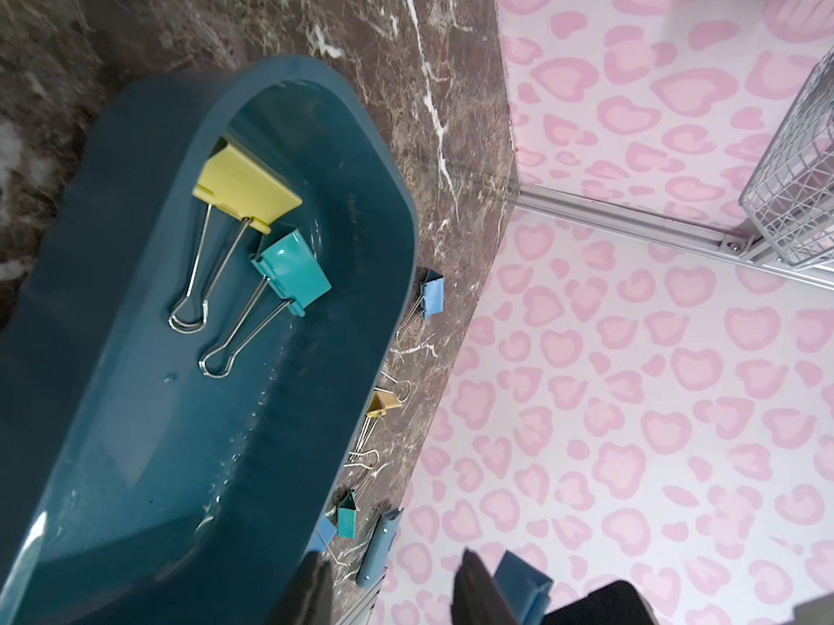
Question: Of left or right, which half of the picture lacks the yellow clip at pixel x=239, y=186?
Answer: right

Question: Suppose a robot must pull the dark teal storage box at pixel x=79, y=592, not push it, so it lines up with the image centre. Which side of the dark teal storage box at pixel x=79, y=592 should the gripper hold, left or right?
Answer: right

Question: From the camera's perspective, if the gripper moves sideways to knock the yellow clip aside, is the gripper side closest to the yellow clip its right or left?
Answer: left

